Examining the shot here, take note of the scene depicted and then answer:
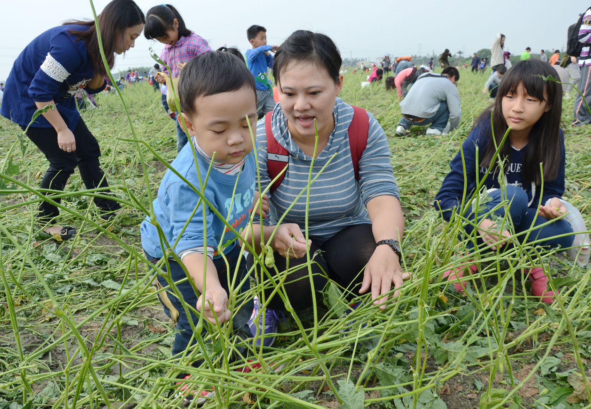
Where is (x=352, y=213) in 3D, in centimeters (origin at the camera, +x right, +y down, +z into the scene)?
(19, 3, 142)

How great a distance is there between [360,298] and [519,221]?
2.60 feet

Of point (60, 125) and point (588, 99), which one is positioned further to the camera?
point (588, 99)

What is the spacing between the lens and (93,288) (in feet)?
5.56

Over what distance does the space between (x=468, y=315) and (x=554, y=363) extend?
28 centimetres

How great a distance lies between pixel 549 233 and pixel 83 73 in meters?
2.08

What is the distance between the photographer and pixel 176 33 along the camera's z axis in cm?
288

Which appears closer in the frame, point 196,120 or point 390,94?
point 196,120

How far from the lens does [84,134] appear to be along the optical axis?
2.16 meters

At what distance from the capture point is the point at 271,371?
2.77 feet

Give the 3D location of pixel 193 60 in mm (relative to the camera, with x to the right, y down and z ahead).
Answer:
(-262, -372, 1061)

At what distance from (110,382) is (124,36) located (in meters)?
1.68

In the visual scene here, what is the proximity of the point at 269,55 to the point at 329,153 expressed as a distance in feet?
8.53

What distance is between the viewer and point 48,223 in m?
1.84

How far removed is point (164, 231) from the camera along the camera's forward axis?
1.08 meters

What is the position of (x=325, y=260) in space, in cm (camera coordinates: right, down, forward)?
(10, 19, 139)

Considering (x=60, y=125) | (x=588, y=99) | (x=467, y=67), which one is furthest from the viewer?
(x=467, y=67)

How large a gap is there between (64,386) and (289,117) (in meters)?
0.98

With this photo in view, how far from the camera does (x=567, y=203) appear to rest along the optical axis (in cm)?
150

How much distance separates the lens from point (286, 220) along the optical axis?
1.39 metres

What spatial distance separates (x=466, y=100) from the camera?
648 cm

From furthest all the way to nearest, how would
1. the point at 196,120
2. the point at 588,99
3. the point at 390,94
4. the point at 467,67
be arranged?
the point at 467,67, the point at 390,94, the point at 588,99, the point at 196,120

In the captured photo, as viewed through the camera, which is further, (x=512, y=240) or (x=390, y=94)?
(x=390, y=94)
